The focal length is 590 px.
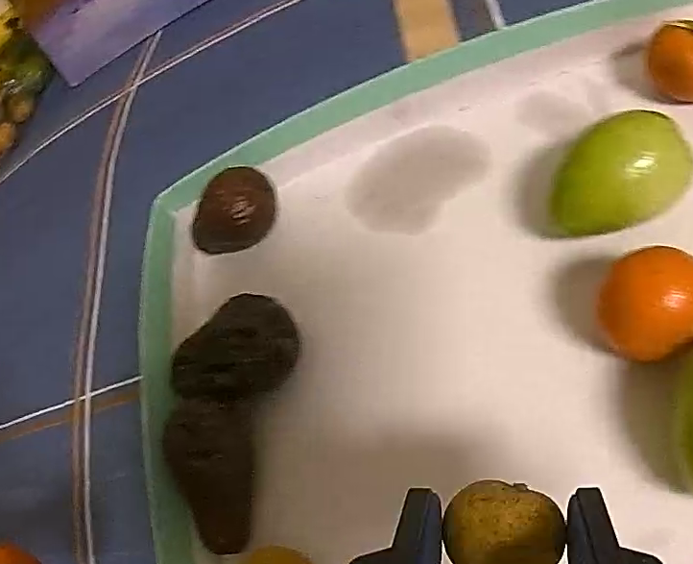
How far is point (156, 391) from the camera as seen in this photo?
0.22 metres

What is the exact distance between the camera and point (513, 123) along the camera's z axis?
0.742 feet

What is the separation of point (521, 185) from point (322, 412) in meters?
0.11

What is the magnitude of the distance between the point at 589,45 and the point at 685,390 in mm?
156

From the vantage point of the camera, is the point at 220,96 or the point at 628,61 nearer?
the point at 628,61

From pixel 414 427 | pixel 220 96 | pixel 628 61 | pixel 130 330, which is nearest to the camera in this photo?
pixel 414 427

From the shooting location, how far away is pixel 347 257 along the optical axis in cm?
23.2

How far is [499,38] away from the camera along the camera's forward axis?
0.22m

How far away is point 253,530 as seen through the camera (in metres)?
0.20

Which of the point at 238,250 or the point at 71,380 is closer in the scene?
the point at 238,250

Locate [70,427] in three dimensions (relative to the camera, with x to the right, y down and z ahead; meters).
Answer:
(-0.146, 0.067, 0.275)

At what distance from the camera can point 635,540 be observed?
14.1cm

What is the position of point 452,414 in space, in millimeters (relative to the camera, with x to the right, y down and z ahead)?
(34, 43, 184)

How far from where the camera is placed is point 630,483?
0.490 ft

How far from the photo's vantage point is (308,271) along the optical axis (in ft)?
0.78

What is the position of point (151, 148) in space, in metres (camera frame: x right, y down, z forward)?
(-0.120, -0.080, 0.336)

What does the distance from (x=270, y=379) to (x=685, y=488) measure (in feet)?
0.47

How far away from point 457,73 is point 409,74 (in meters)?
0.02

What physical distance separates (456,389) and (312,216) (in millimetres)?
101

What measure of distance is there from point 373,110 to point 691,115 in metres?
0.13

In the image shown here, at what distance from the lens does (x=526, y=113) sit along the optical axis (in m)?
0.23

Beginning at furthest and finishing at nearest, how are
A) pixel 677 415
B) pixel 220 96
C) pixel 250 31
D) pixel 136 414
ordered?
pixel 250 31 → pixel 220 96 → pixel 136 414 → pixel 677 415

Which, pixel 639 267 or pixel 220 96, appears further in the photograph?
pixel 220 96
